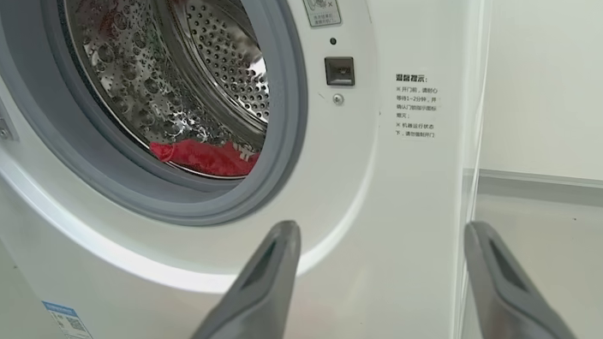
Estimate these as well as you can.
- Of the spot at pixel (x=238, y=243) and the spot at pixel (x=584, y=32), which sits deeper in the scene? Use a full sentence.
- When the spot at pixel (x=238, y=243) and the spot at pixel (x=584, y=32) are compared by camera distance, the farther is the spot at pixel (x=584, y=32).
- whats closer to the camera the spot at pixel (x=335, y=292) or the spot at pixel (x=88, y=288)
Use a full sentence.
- Weighing the spot at pixel (x=335, y=292) against the spot at pixel (x=88, y=288) for camera distance, the nearer is the spot at pixel (x=335, y=292).
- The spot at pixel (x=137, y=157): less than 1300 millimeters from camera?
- Yes.
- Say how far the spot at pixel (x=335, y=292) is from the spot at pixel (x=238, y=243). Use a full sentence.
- The segment joining the spot at pixel (x=335, y=292) and the spot at pixel (x=238, y=243) has a length of 118 millimeters.
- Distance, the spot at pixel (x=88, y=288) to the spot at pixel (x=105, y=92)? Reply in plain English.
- Straight-line distance, the spot at pixel (x=88, y=288) to the spot at pixel (x=105, y=92): 250 millimeters.
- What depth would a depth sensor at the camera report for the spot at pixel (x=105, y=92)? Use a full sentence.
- In this image, the depth of the spot at pixel (x=105, y=92) is roughly 568 millimeters.
